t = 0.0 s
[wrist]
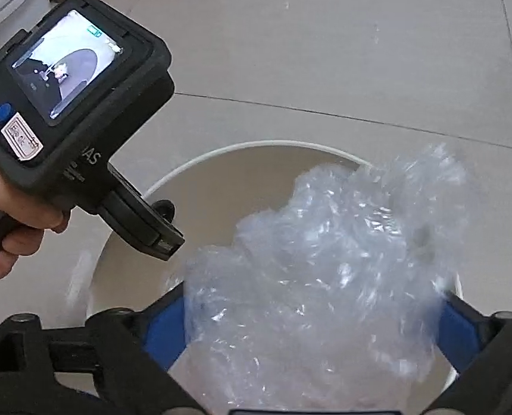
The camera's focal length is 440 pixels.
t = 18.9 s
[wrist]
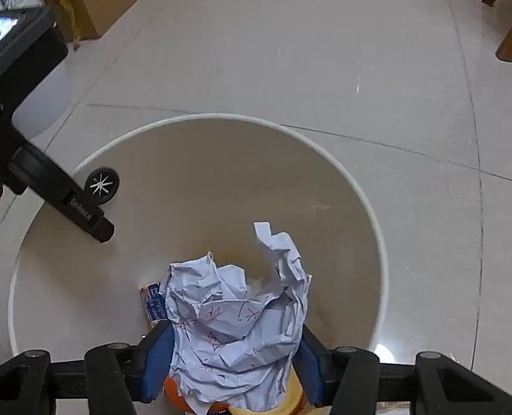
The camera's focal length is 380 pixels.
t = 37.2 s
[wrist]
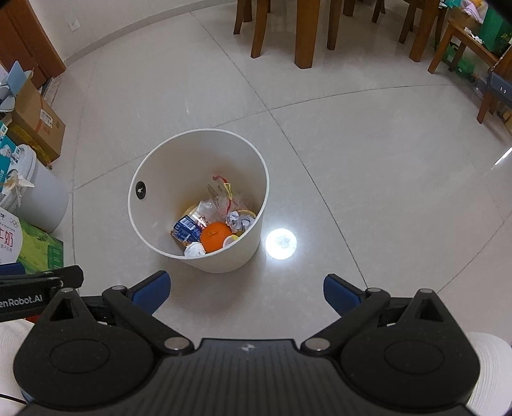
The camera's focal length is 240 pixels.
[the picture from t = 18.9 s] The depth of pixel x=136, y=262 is 36.0 centimetres.
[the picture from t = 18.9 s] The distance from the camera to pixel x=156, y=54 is 79.7 centimetres.
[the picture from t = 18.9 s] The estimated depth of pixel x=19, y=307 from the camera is 21.5 centimetres.
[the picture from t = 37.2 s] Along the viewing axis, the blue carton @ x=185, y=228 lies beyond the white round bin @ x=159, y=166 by 7.1 centimetres.
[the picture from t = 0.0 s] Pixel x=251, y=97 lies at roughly 69.5 centimetres from the camera.
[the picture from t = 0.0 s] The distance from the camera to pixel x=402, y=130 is 63.4 centimetres.
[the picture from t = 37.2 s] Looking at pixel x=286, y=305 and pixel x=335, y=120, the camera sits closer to pixel x=286, y=305.
